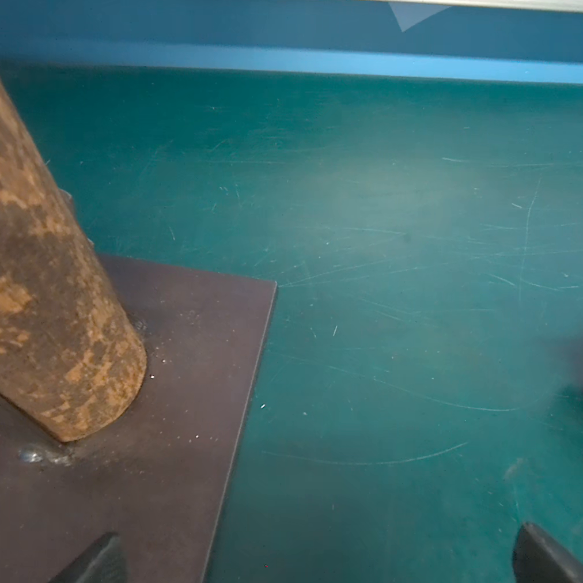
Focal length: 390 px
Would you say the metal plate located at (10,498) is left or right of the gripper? Left for the metal plate located at (10,498).
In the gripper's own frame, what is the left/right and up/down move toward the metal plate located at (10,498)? Move 11.2cm left and 3.4cm down.
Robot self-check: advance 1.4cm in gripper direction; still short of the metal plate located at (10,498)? yes
